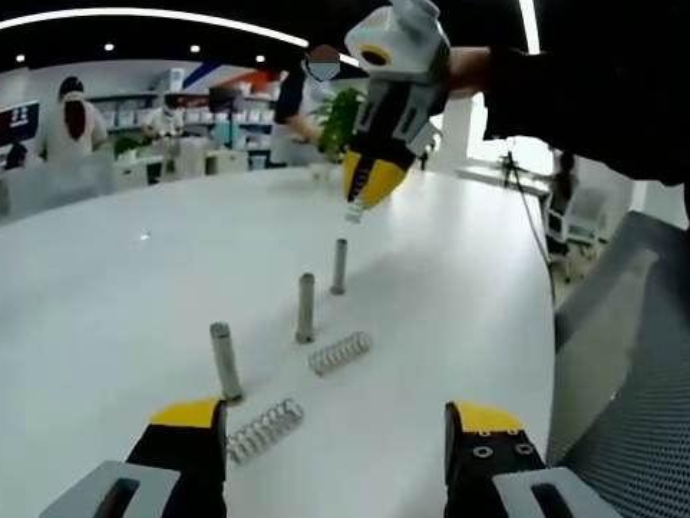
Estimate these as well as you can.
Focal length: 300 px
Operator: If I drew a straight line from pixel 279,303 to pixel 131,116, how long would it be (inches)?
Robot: 181.0in.
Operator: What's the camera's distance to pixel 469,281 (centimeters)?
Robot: 38.2cm.
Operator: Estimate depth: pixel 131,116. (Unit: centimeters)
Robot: 315.7cm.
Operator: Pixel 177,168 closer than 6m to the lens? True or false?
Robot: True.
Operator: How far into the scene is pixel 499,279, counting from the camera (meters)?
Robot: 0.395m.
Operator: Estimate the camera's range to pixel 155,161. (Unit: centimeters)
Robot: 232.0cm.
